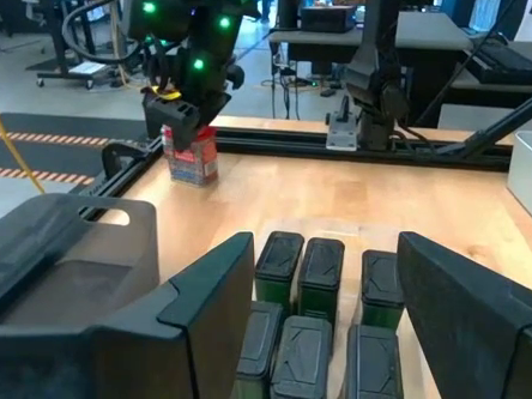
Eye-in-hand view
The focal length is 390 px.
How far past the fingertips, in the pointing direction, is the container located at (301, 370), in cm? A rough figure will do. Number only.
8
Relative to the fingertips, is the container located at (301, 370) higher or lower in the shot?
lower
